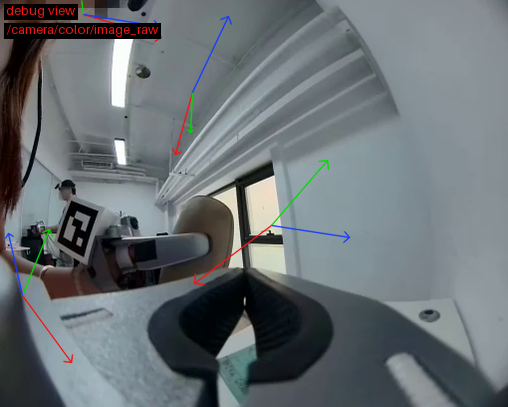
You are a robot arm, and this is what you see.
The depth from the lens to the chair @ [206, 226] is 178mm.
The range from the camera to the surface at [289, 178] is 1317mm.
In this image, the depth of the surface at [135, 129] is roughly 2697mm.
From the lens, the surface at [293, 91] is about 1015mm away.
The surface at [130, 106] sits 2034mm from the camera.
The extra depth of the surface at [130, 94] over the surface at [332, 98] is 827mm.
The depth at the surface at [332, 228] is 1029mm.
